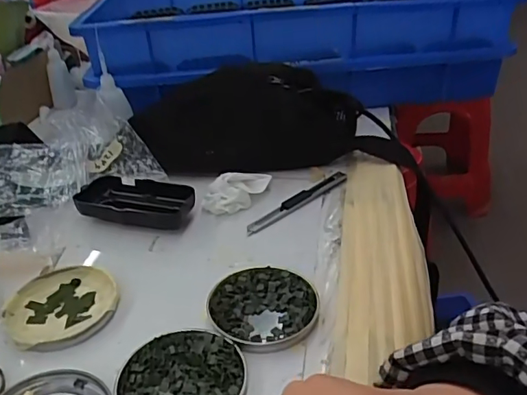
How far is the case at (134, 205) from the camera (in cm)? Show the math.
Edge pixels: (74, 195), (191, 210)
Physical span ≈ 11.1 cm
Apparent span = √((191 − 74)² + (210 − 195)²) = 118 px
Focal length ≈ 510 px
Depth = focal length × physical span / apparent span = 510 × 11.1 / 118 = 48.0 cm
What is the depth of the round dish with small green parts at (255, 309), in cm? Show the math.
Edge pixels: (206, 309), (319, 309)
Physical span ≈ 8.2 cm
Apparent span = 319 − 206 = 113 px
Depth = focal length × physical span / apparent span = 510 × 8.2 / 113 = 37.0 cm
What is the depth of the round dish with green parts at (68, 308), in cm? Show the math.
Edge pixels: (4, 328), (117, 287)
Physical span ≈ 9.1 cm
Apparent span = √((117 − 4)² + (328 − 287)²) = 120 px
Depth = focal length × physical span / apparent span = 510 × 9.1 / 120 = 38.7 cm
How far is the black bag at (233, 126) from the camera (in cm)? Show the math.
Edge pixels: (130, 122), (362, 109)
Physical span ≈ 26.7 cm
Apparent span = √((362 − 130)² + (122 − 109)²) = 232 px
Depth = focal length × physical span / apparent span = 510 × 26.7 / 232 = 58.7 cm
